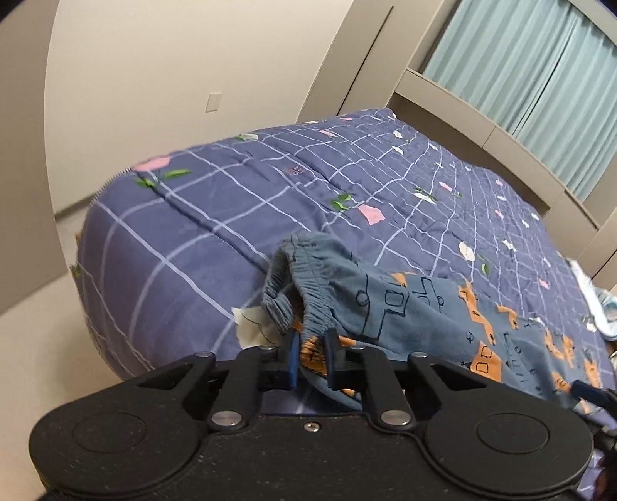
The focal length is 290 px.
**Question:** Between the purple checked bedspread at pixel (231, 216) and the spot at pixel (310, 173), which is at greater depth? Answer "absent" if you can't see it.
**Answer:** The spot at pixel (310, 173), I'd say.

**Question:** From where this photo was taken, how far away is the spot at pixel (400, 45)? (in centimetres)
**Answer:** That's 142.7cm.

**Question:** Kindly provide the distance between the spot at pixel (299, 215) and the spot at pixel (223, 77). (in centimetres)
**Answer:** My estimate is 122.6cm.

